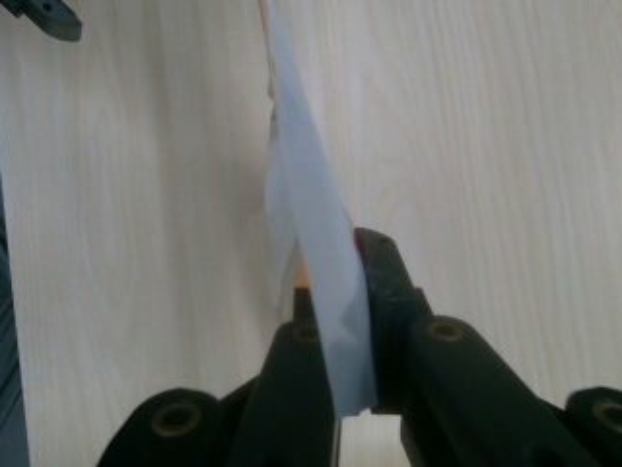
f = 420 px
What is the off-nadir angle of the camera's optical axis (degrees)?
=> 5
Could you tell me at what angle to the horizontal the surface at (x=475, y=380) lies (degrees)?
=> 72
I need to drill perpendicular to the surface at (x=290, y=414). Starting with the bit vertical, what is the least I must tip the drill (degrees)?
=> 73
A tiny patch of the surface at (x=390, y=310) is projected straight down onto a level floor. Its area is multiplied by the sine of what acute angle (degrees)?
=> 82
